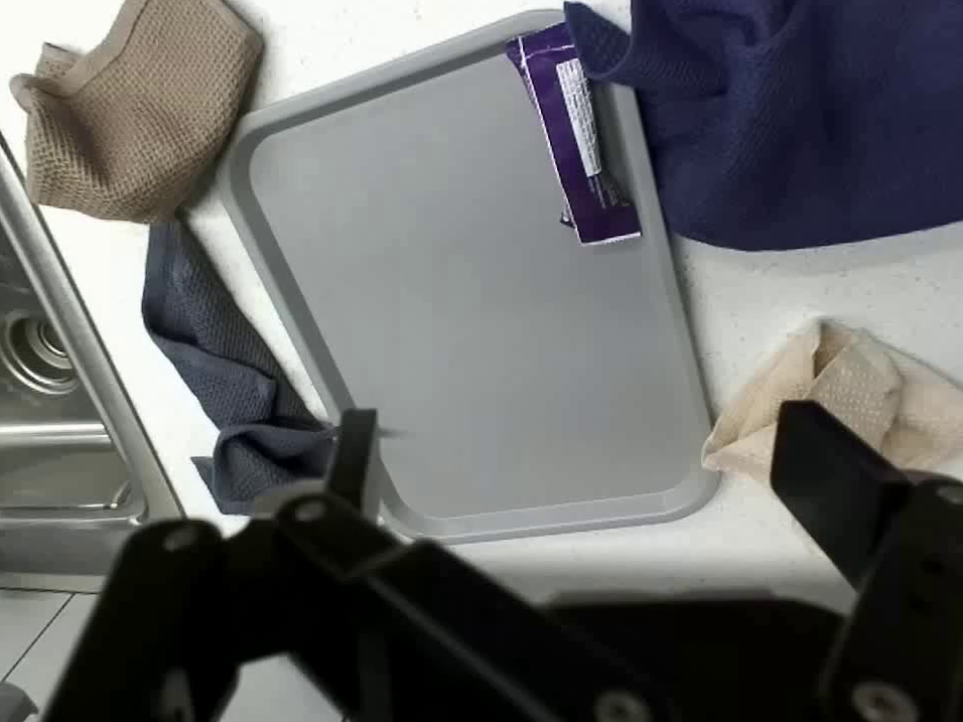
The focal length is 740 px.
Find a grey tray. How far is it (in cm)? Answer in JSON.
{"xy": [433, 299], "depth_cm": 57.3}
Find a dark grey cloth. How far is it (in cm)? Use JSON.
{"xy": [220, 350], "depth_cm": 61.6}
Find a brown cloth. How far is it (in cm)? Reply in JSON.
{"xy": [149, 107], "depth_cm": 51.2}
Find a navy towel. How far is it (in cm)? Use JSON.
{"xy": [846, 127], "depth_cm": 43.4}
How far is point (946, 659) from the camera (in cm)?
7.5
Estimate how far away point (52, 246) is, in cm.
63.3
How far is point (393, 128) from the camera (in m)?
0.51
